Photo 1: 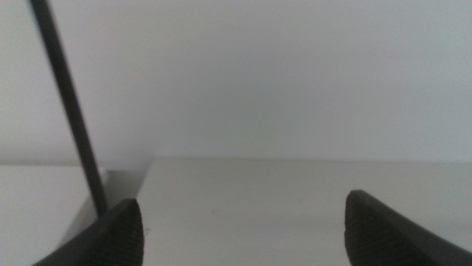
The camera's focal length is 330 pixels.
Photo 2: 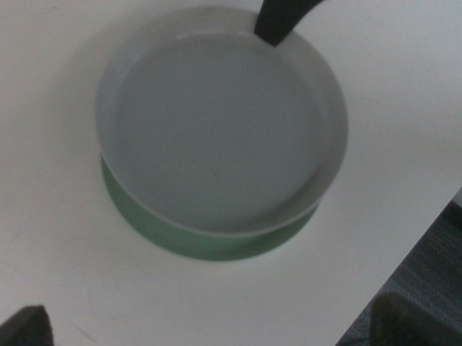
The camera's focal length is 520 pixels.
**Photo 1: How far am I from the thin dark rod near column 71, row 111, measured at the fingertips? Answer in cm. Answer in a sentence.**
Distance from the claw tips to the thin dark rod near column 71, row 111 is estimated at 40.8 cm.

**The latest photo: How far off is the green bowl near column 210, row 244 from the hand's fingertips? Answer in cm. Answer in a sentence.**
Distance from the claw tips to the green bowl near column 210, row 244 is estimated at 27.4 cm.

